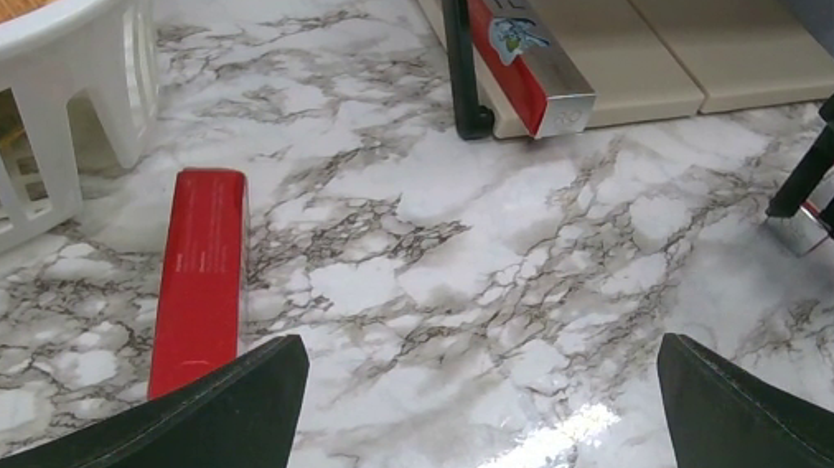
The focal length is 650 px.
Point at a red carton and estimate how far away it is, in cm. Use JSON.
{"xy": [200, 295], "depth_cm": 34.6}
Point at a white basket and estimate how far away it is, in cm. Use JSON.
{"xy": [83, 48], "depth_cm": 31.5}
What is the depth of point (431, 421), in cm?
39.4
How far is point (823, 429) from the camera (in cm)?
8.8
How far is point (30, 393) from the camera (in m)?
0.339
